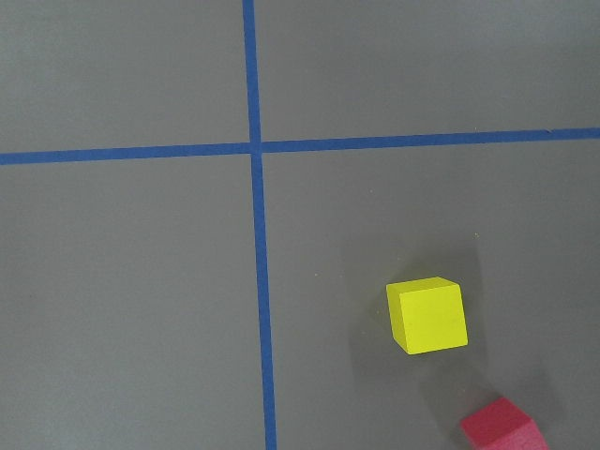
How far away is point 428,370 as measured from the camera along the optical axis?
0.397 meters

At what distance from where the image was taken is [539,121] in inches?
15.66

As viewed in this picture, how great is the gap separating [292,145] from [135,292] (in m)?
0.193

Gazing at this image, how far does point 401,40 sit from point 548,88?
0.142 m

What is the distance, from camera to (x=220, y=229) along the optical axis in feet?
1.287

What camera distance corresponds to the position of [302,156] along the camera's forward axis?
0.393 meters

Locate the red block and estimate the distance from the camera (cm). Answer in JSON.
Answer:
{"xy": [501, 427], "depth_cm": 36.1}

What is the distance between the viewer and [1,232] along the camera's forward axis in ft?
1.273

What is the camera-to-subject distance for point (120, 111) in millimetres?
389

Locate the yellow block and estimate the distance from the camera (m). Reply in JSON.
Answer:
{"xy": [427, 316], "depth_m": 0.346}

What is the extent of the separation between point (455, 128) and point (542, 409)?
27.0cm

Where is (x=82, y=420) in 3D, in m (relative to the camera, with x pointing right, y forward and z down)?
(-0.195, 0.391, 0.175)

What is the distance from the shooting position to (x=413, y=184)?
396mm

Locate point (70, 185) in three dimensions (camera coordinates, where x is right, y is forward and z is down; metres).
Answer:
(-0.205, 0.389, -0.037)

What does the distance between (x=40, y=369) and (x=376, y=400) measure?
30.4 centimetres

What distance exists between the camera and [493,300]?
0.398m
